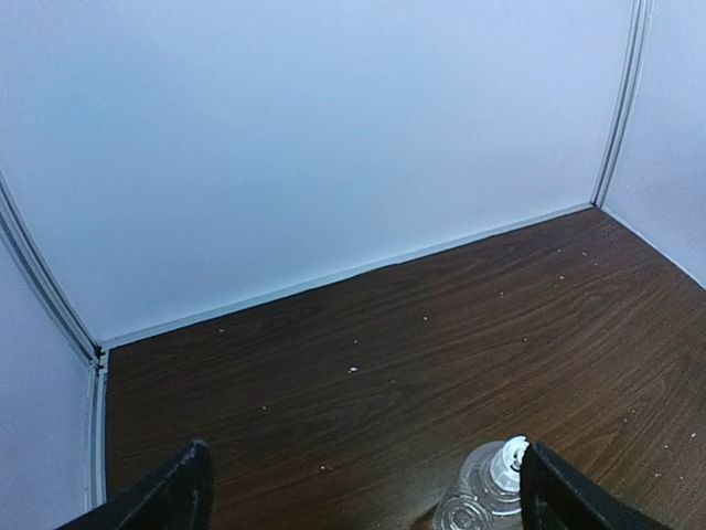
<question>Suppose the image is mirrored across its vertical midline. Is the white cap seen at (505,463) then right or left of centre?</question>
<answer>left</answer>
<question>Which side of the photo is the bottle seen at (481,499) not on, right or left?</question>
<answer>left</answer>
